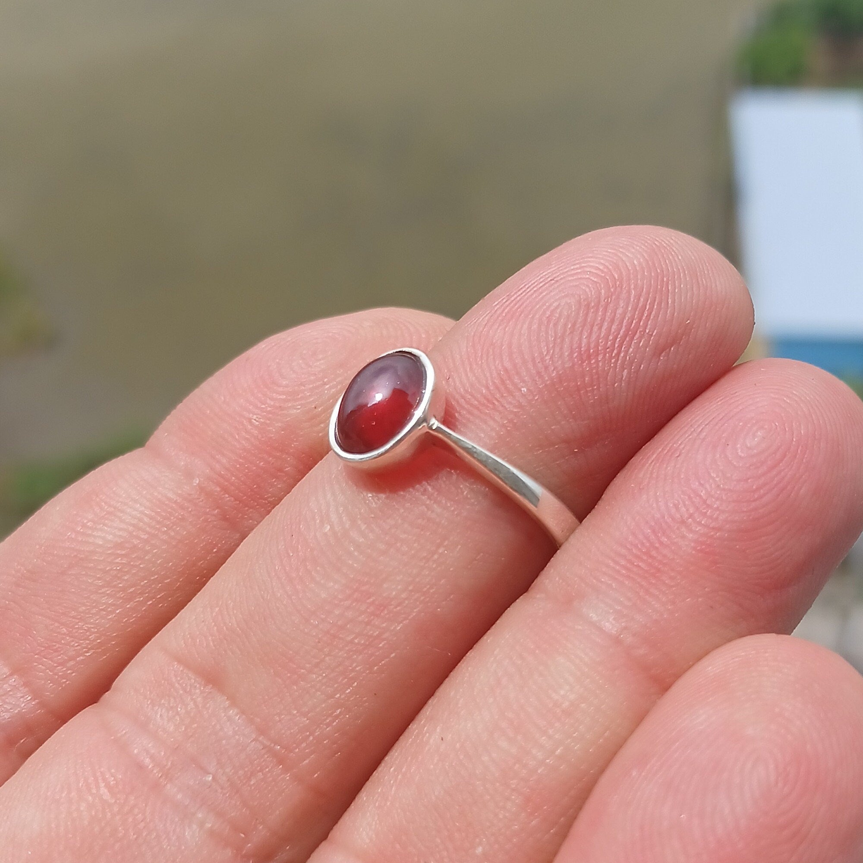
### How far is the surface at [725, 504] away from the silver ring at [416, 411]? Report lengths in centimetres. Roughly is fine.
Around 2 centimetres.

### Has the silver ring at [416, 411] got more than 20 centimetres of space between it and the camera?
No.

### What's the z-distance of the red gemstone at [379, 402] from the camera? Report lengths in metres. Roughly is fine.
Around 0.09 metres.

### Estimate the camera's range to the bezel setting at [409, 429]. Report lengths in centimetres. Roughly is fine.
Around 9 centimetres.

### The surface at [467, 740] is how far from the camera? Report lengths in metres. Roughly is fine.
Around 0.08 metres.

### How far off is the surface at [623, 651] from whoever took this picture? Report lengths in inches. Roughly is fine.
Around 3 inches.

